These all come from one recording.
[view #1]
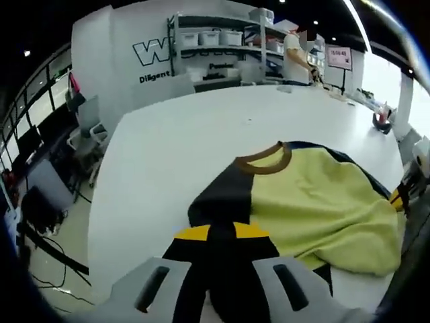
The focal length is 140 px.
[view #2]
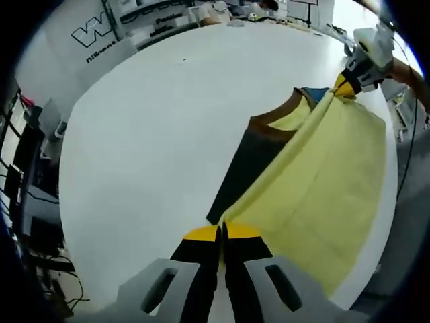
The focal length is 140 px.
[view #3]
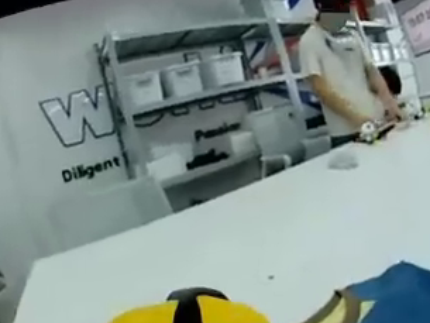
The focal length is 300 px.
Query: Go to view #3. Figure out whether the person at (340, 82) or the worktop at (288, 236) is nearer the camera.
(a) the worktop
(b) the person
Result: (a) the worktop
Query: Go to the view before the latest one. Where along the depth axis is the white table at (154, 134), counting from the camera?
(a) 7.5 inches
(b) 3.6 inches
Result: (a) 7.5 inches
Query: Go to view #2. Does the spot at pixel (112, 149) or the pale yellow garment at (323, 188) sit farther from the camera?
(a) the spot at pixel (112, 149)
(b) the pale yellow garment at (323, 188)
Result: (a) the spot at pixel (112, 149)
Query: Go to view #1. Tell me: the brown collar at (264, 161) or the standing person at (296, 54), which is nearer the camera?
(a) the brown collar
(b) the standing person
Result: (a) the brown collar
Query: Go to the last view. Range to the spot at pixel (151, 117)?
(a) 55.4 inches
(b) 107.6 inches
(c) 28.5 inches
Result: (b) 107.6 inches
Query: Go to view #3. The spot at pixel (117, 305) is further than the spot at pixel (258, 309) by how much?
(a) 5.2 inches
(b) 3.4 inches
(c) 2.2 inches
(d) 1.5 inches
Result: (b) 3.4 inches
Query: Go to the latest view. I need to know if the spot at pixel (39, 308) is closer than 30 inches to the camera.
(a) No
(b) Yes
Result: (b) Yes
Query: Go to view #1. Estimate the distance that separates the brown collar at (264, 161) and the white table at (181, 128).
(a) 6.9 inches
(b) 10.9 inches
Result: (b) 10.9 inches
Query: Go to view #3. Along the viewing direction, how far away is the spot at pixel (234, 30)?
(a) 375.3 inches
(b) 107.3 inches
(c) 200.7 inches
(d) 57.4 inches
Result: (b) 107.3 inches
